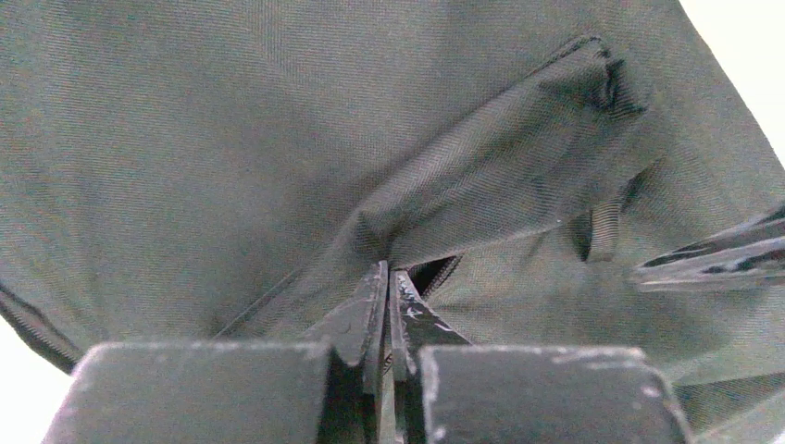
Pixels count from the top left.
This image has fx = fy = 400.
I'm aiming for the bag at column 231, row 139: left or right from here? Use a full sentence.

With respect to the fingers, the bag at column 231, row 139 is located on the left.

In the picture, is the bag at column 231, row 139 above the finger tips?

Yes.

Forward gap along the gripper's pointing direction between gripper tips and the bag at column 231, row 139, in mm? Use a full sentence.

In the gripper's forward direction, the gap from the tips to the bag at column 231, row 139 measures 48 millimeters.

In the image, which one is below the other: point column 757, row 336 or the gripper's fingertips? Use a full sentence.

In the image, point column 757, row 336 is below the gripper's fingertips.

